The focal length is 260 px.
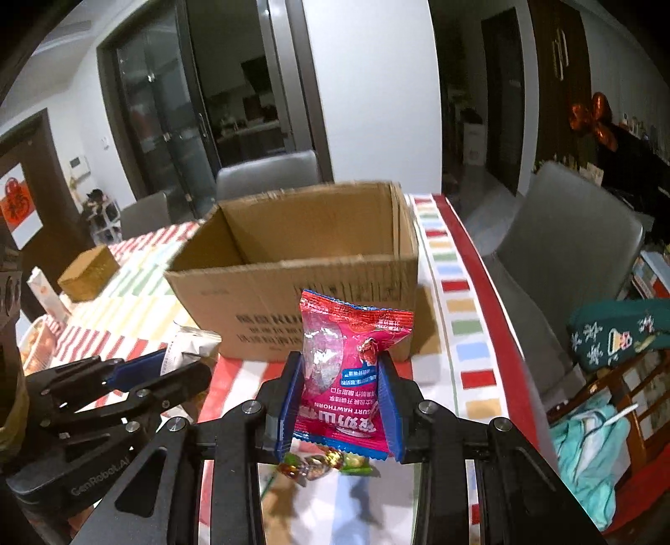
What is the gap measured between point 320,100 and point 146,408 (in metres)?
1.362

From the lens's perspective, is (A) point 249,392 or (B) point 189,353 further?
(A) point 249,392

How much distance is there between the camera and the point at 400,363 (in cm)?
27.5

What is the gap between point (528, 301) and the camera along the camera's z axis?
23.48 inches

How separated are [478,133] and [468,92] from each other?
2.139 feet

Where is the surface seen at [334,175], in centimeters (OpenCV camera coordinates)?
(-2.4, -61.8, 131.4)

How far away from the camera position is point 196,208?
1.675 meters

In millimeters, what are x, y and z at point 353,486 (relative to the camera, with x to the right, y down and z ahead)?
(13, 179, 184)

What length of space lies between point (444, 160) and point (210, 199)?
2929mm

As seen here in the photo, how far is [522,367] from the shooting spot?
23.4 cm

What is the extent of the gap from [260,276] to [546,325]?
2.349ft

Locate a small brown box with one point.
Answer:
(89, 273)

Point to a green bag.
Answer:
[619,335]

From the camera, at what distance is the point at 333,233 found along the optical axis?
0.328 meters

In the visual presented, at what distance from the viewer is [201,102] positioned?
1.092 metres

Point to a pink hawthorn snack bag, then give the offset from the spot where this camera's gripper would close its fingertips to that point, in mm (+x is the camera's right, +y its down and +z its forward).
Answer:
[345,369], offset (2, -2, -22)

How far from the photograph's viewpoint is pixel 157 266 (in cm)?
53.3

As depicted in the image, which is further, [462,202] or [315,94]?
[462,202]

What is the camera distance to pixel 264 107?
2852 mm

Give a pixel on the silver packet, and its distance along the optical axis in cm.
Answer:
(188, 344), 13.2 cm

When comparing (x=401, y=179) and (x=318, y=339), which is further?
(x=401, y=179)
